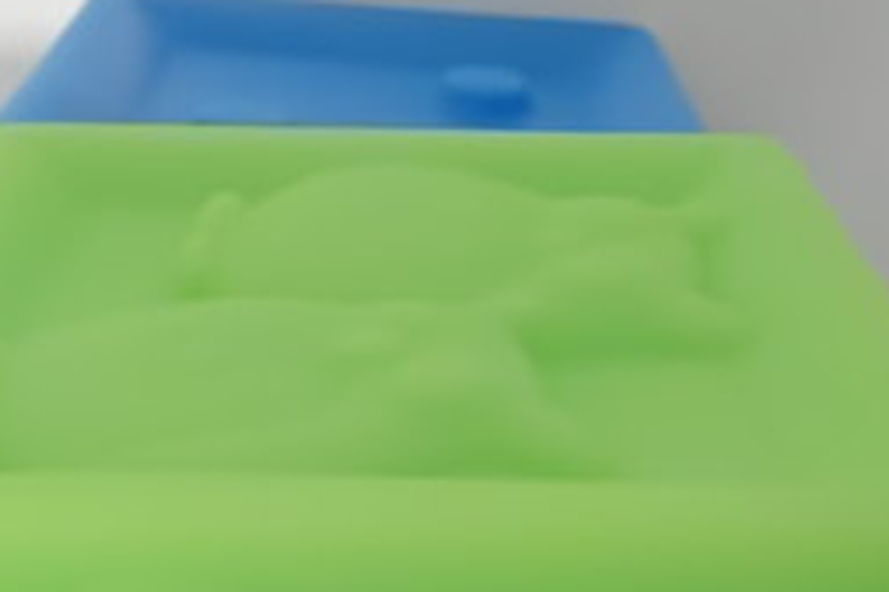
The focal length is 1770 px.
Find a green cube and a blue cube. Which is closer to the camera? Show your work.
Green cube: pixel (295, 558), depth ≈ 7.0 cm
Blue cube: pixel (148, 57), depth ≈ 15.1 cm
Comparison: 7.0 < 15.1
Closer to the camera: green cube
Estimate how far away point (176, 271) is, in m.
0.092
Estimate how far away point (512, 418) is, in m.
0.077
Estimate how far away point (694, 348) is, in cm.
8.8
